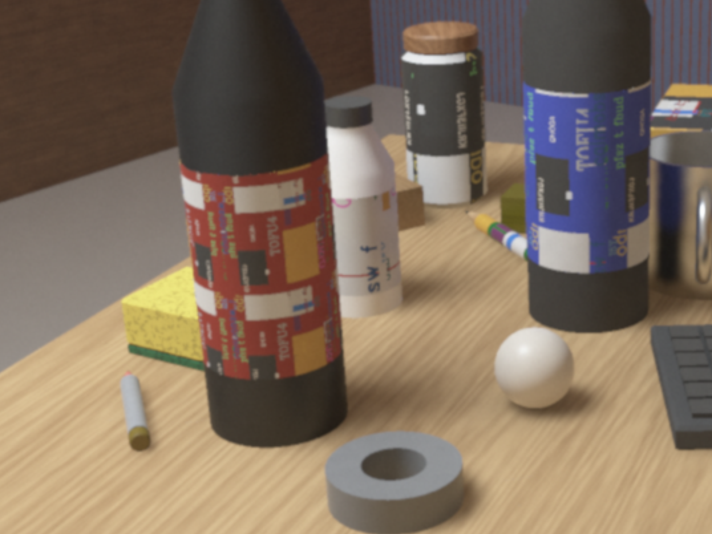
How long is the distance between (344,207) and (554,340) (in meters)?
0.184

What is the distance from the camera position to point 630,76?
0.780 metres

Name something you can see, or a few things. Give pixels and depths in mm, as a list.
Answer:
- marker (500, 234): 978 mm
- ball (534, 367): 721 mm
- mug (710, 214): 817 mm
- bottle (363, 210): 854 mm

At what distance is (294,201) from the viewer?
681 mm

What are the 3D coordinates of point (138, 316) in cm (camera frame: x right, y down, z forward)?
(-13.1, 3.0, 83.4)

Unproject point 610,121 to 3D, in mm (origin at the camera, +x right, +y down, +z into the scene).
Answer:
(147, -84, 784)

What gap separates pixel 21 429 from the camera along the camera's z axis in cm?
76.5

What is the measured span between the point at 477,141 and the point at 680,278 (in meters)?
0.243

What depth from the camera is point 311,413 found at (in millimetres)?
723

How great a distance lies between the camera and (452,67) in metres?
1.025

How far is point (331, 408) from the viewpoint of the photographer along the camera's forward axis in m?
0.732

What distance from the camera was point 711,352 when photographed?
755mm

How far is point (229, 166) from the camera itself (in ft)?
2.199

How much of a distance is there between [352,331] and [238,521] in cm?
22.4
